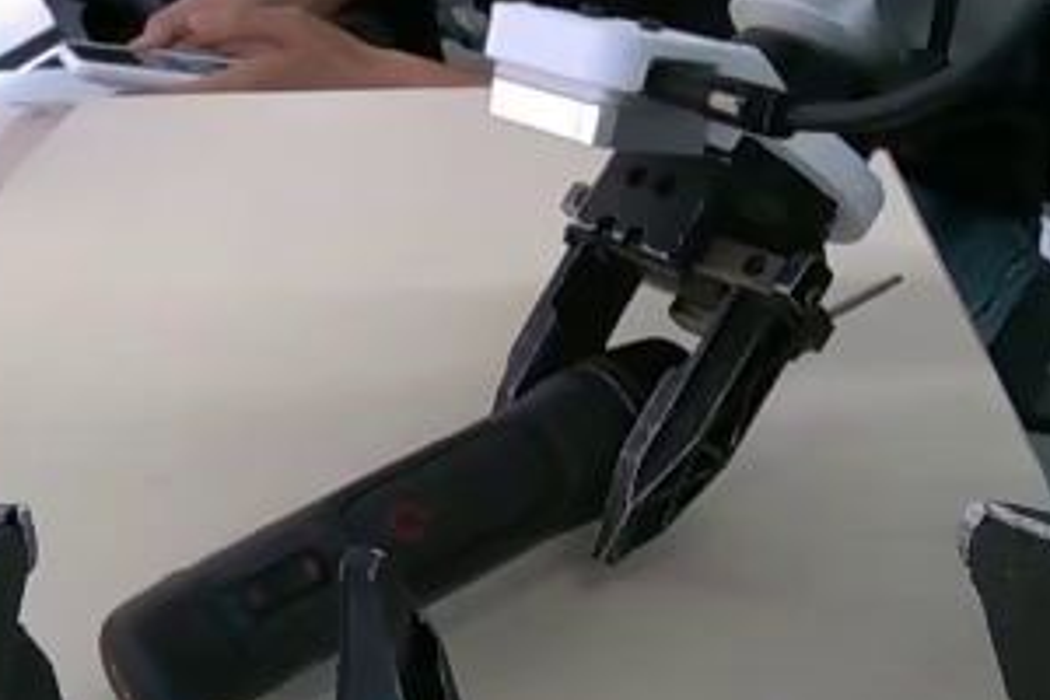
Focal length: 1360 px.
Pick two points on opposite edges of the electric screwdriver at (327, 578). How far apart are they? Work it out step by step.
Actual size ≈ 14.1 cm
Opposite edges: (118, 689), (638, 415)
Size in pixels = √((638 − 118)² + (689 − 415)²) = 588 px
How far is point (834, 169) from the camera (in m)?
0.306
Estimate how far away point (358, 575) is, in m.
0.146
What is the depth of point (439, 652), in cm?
15.9
